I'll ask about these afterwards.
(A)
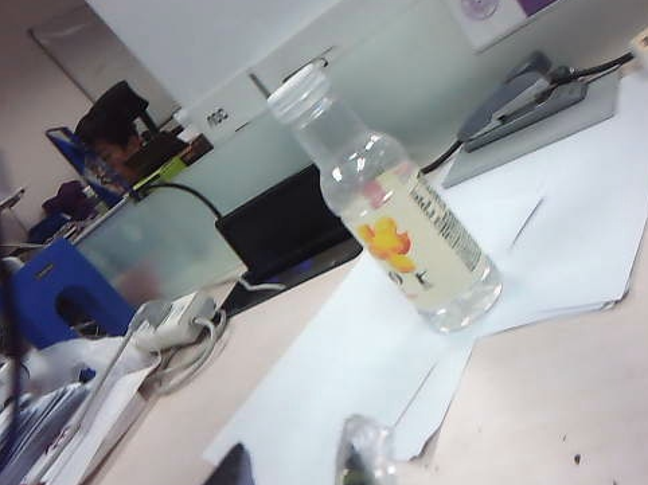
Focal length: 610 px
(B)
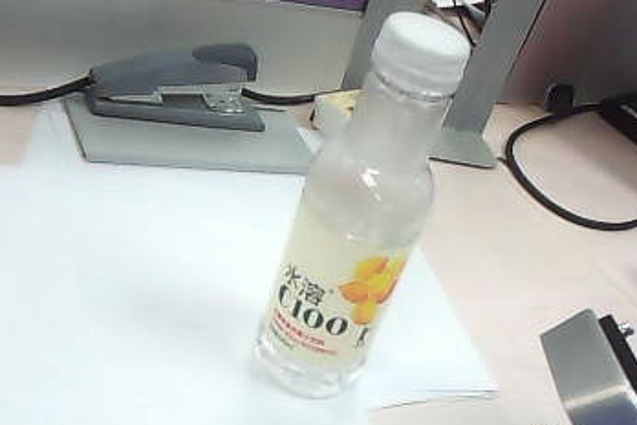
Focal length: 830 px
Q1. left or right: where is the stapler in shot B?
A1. left

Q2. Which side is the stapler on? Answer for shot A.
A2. right

